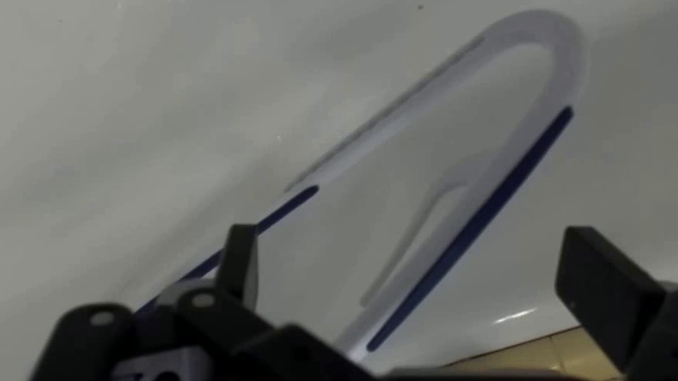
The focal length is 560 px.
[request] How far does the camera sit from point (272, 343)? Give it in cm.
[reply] 9.3 centimeters.
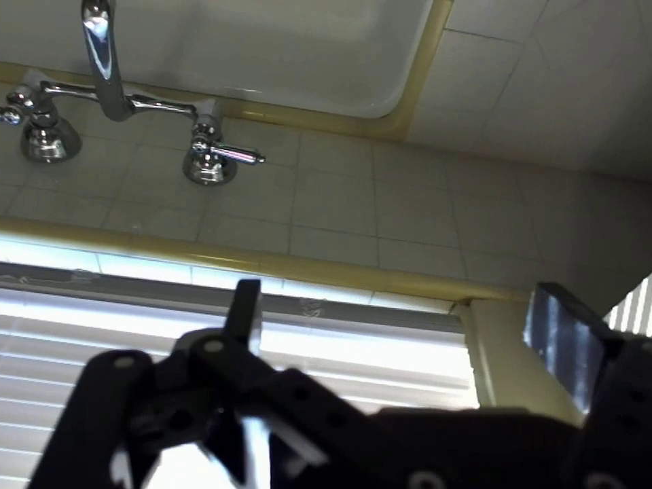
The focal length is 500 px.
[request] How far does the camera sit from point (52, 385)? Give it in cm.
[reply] 49.6 centimeters.
